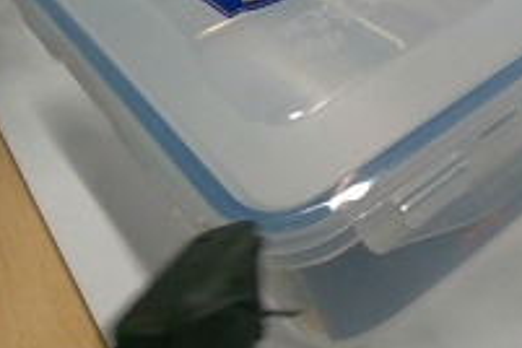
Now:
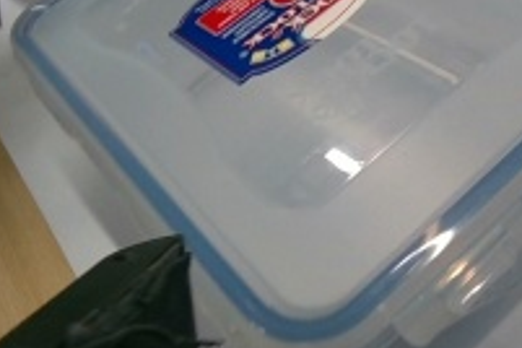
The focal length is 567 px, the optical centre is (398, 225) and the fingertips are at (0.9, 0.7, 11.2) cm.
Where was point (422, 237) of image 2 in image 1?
[384, 153]
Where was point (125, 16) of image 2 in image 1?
out of view
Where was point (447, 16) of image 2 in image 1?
out of view
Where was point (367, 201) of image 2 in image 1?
[335, 123]
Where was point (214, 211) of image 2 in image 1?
[192, 121]
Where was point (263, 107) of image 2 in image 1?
[249, 38]
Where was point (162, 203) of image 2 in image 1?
[143, 112]
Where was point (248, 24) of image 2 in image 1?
out of view
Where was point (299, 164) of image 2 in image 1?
[277, 88]
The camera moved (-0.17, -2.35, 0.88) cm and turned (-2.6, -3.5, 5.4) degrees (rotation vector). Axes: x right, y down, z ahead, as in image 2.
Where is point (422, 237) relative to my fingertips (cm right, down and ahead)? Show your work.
Match in image 1: (384, 153)
Lens distortion: small
Without the rotation = (384, 153) rotated by (2.6, 3.5, -5.4) degrees = (411, 127)
Parallax in y = 127 − 237 = -110 px
Pixels from centre = 127 − 225 = -98 px
Depth = (focal length × move down − pixels from centre × move ahead) ÷ parallax = (567 × (-2.35) − (-98) × 0.88) ÷ (-110) = (-1332.45 − (-86.24)) ÷ (-110) = -1246.21 ÷ (-110) = 11.3 cm
Right of the camera = (x − centre x) × depth ÷ focal length = (422 − 398) × 11.3 ÷ 567 = 0.5 cm
Down from the camera = (y − centre y) × depth ÷ focal length = (237 − 225) × 11.3 ÷ 567 = 0.2 cm
Offset = (right, down, depth) − fingertips = (0.5, 0.2, 11.3) − (0.9, 0.7, 11.2) = (-0.4, -0.5, 0.1) cm
If I closed now, would that point be between the fingertips? yes
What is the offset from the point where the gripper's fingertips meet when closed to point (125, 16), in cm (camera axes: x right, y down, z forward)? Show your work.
Match in image 1: out of view, so can't triangulate
Depth ≈ 18.2 cm
Right of the camera = (x − centre x) × depth ÷ focal length = (125 − 398) × 18.2 ÷ 567 = -8.8 cm
Down from the camera = (y − centre y) × depth ÷ focal length = (16 − 225) × 18.2 ÷ 567 = -6.7 cm
Offset = (right, down, depth) − fingertips = (-8.8, -6.7, 18.2) − (0.9, 0.7, 11.2) = (-9.7, -7.4, 7.0) cm
If I closed now, would that point be between the fingertips? no
